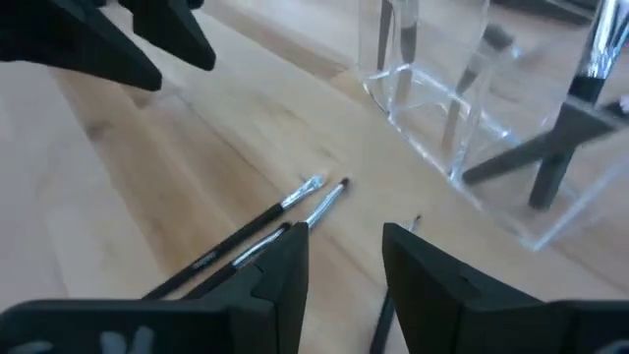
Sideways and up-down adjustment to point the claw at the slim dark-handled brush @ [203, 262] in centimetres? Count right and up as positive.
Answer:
[-7.1, -4.8]
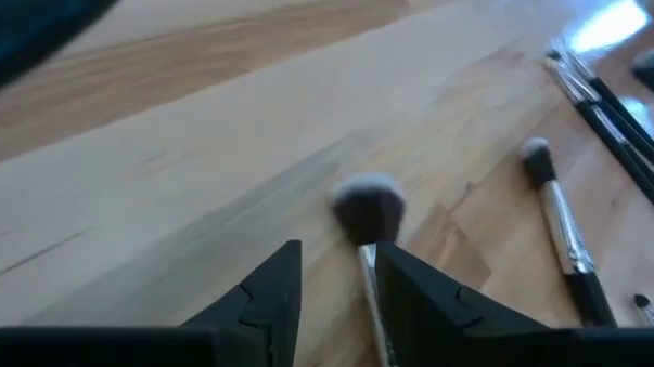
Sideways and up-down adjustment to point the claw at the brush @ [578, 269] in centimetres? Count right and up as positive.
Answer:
[12.0, -3.5]
